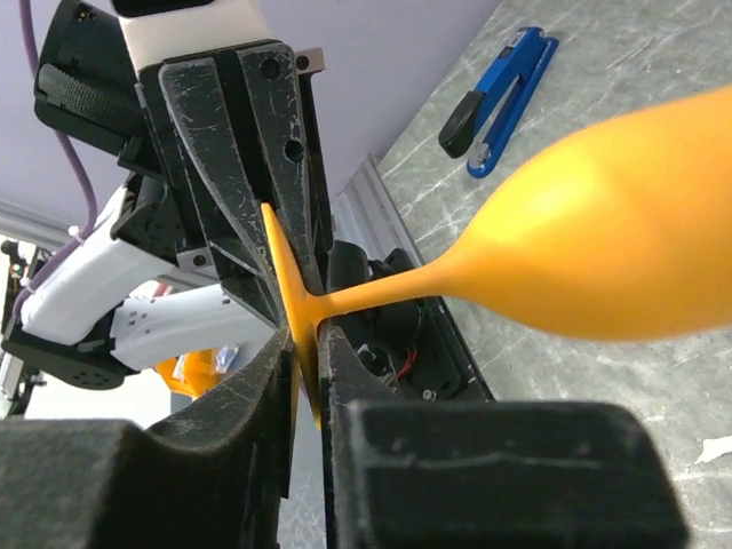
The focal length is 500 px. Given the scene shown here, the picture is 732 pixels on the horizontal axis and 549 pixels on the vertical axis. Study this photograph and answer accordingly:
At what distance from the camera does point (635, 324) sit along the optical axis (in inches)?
6.03

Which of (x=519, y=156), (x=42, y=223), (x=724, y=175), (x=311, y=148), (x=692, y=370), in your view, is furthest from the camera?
(x=42, y=223)

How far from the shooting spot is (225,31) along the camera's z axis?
0.193 metres

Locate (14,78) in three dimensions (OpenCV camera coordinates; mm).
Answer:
(-411, -229, 544)

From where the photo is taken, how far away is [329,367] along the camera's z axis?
0.107 meters

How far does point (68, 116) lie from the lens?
0.254 metres

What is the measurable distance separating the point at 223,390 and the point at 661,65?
45.0 centimetres

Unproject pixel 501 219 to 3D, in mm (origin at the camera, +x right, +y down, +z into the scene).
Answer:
(42, -17, 158)

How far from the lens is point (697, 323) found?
0.503 feet

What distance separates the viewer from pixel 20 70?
0.541m

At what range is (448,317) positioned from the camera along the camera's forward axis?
50.1 centimetres

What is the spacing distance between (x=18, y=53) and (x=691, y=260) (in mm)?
667

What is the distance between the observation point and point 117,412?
2.591 metres

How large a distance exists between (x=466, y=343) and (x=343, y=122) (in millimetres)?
361

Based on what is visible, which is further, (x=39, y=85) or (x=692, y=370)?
(x=692, y=370)

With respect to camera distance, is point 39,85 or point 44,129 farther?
point 44,129

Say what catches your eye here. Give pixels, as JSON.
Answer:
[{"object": "wine glass", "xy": [637, 217]}]

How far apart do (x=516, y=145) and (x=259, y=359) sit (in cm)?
45.5
